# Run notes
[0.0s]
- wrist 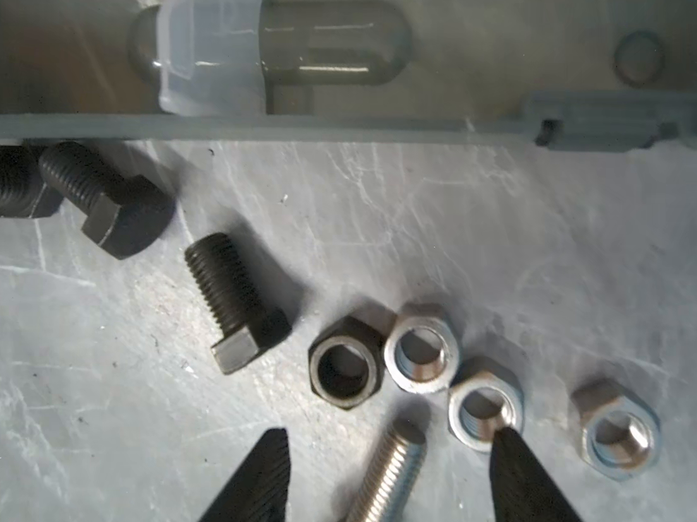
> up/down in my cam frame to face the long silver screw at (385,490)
down
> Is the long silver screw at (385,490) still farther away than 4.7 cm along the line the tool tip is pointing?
no
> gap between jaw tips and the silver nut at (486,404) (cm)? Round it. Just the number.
6
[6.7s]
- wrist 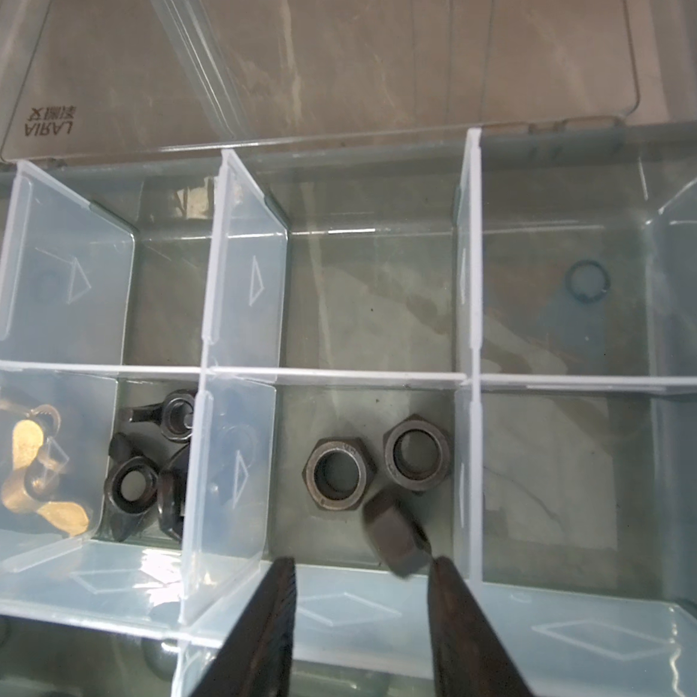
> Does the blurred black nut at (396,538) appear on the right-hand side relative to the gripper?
yes
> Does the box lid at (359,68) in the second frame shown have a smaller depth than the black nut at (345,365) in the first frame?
no
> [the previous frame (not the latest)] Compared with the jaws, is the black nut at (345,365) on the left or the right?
left
